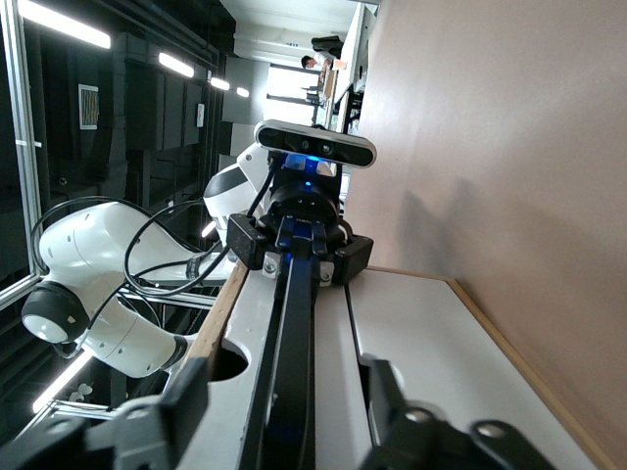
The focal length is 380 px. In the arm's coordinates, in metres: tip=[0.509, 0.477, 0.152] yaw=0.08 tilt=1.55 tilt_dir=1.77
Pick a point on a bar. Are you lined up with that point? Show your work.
Bar: pixel (294, 312)
Spot straight below the gripper: (625, 415)
Offset right in the image ≈ 0.014 m (measured parallel to the ground, though from here the point appears left of the landing spot)
Offset up in the image ≈ 0.030 m
Image right, in the arm's axes = (cos(yaw), sin(yaw)) = (cos(0.08), sin(0.08)) = (0.997, 0.080)
Image up, in the arm's axes = (-sin(yaw), cos(yaw)) = (-0.080, 0.997)
Move = offset right × image right + offset up × image up = 0.014 × (0.997, 0.080) + 0.030 × (-0.080, 0.997) = (0.012, 0.031) m
Goal = tip + move = (0.509, 0.477) + (0.012, 0.031) = (0.521, 0.508) m
Distance to move = √(0.012² + 0.031²) = 0.033 m
Lined up (within 0.02 m)? 0.033 ≥ 0.02, so no
